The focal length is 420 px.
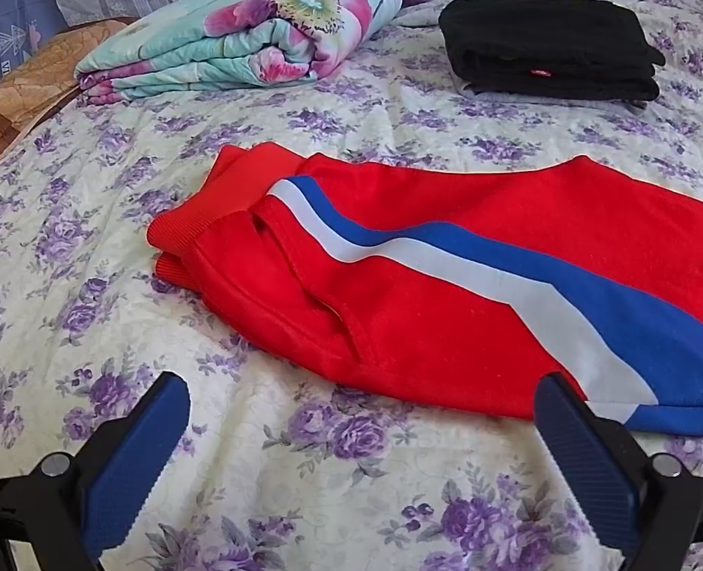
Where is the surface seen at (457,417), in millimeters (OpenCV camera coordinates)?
(43, 54, 162)

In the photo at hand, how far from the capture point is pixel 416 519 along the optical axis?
0.431 ft

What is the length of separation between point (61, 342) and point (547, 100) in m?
0.480

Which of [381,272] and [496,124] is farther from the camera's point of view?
[496,124]

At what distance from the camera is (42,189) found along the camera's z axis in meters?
0.327

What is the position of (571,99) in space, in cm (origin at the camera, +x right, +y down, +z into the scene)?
(24.0, -20.0, 38.0)

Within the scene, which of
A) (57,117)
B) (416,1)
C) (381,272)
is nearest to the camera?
(381,272)

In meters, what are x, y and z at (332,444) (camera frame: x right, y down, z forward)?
(-0.008, 0.063, 0.158)

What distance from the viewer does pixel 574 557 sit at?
0.107 meters

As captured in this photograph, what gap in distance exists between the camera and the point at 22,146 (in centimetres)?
42.0

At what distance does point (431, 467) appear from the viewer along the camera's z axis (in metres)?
0.147

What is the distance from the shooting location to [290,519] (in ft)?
0.443

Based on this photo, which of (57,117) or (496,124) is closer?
(496,124)

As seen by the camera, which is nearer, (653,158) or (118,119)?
(653,158)

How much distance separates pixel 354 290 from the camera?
195 mm

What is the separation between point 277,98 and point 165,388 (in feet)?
1.206

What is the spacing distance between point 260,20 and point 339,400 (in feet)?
1.436

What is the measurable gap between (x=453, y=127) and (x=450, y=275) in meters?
0.202

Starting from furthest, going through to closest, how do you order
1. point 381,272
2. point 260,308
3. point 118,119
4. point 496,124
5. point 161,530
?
point 118,119
point 496,124
point 381,272
point 260,308
point 161,530

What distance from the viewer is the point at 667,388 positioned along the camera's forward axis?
135 millimetres

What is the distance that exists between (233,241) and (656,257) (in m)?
0.232

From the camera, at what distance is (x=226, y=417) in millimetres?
164

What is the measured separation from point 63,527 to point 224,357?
0.450 feet
